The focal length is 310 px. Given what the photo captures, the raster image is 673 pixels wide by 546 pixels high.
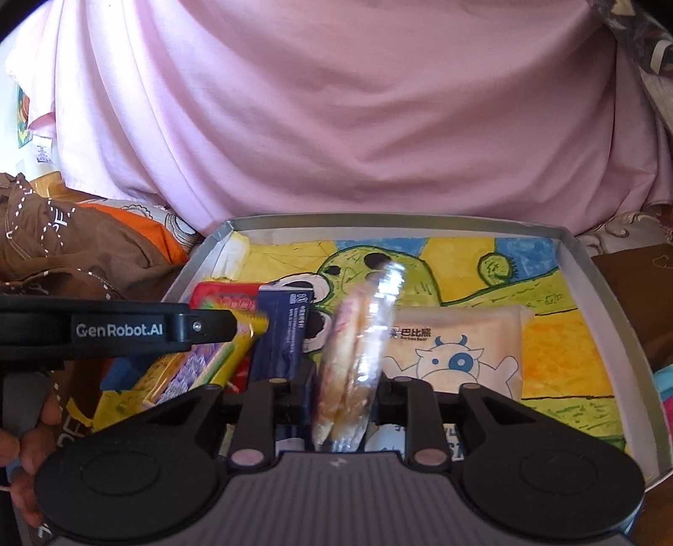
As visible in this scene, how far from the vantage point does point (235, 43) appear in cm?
24.7

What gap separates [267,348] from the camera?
0.21 metres

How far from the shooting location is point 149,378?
0.562 feet

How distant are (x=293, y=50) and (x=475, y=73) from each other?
0.18m

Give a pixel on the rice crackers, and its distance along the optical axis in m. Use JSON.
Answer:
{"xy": [353, 357], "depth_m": 0.100}

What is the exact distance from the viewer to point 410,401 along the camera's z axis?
83 millimetres

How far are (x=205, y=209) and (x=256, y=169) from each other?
7.7 centimetres

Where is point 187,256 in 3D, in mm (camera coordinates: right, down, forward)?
(-165, -37, 308)

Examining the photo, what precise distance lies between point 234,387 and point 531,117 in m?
0.37

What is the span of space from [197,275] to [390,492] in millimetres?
261

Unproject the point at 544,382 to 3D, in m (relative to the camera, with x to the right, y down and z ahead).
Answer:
(0.136, 0.061, 0.169)

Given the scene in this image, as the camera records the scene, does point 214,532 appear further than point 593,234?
No

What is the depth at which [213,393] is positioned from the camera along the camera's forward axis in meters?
0.08

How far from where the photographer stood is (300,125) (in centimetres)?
27.5

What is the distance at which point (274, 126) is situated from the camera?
27.6 centimetres

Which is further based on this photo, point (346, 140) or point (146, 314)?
point (346, 140)

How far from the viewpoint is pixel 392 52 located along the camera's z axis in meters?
0.24
